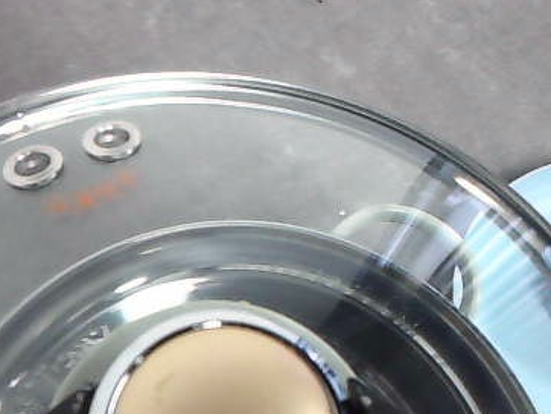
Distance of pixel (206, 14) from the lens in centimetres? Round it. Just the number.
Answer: 53
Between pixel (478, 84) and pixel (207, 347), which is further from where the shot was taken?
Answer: pixel (478, 84)
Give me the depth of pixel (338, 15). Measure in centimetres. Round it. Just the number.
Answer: 53
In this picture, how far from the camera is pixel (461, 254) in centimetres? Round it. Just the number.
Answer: 19
